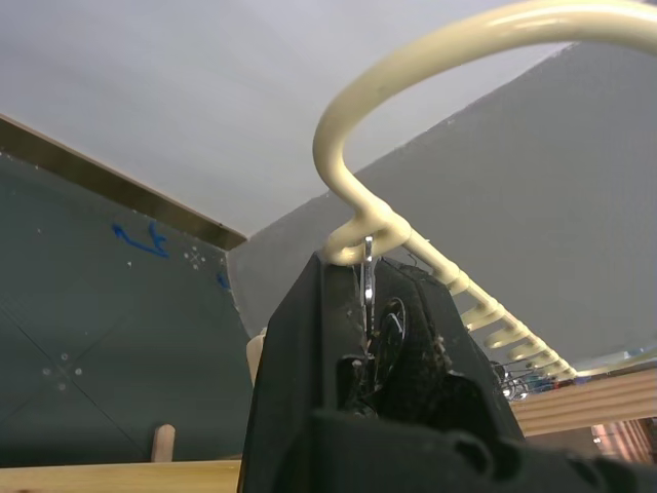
Question: please estimate depth for pixel (223, 216)
A: 55.9 cm
B: 359.2 cm
C: 193.2 cm
D: 103.9 cm
Answer: D

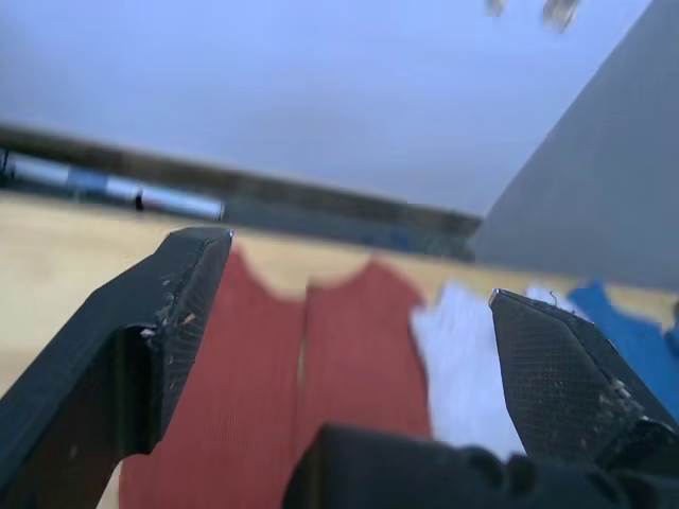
Question: please estimate depth for pixel (532, 364)
A: 14.0 cm
B: 8.3 cm
Answer: B

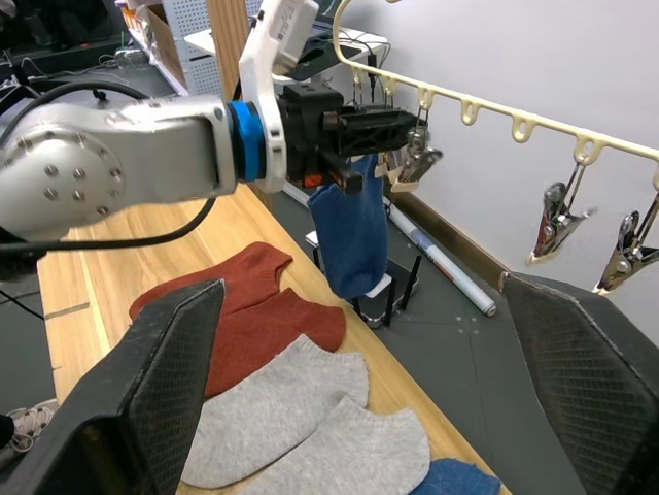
Question: please estimate depth for pixel (106, 147)
A: 66.6 cm
B: 120.6 cm
C: 36.7 cm
D: 20.3 cm
Answer: D

